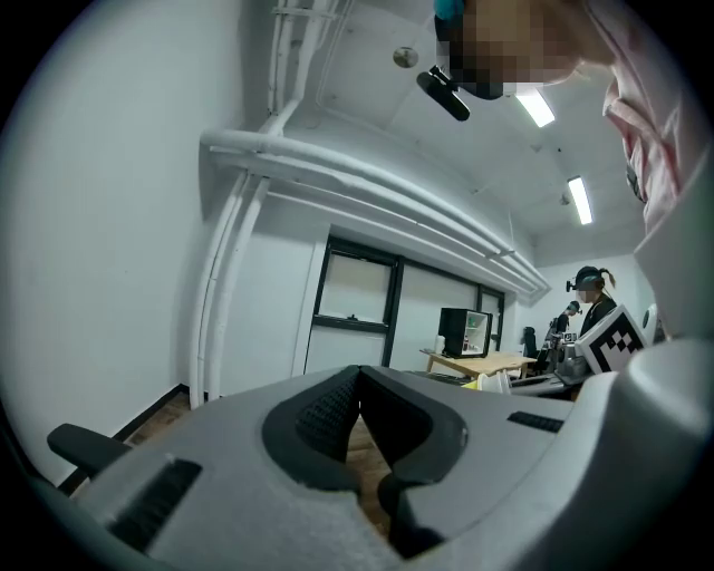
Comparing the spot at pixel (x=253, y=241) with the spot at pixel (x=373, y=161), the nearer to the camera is the spot at pixel (x=253, y=241).
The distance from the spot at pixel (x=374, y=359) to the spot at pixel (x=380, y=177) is 1.82 m.
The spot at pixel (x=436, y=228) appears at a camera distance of 1.57 m.
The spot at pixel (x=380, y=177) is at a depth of 1.09 m.
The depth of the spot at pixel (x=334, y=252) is 1.78 m.
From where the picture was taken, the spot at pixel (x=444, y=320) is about 1.68 m away.
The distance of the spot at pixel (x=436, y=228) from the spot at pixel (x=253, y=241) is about 1.71 m.
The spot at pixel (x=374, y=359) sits 1.86 m from the camera.
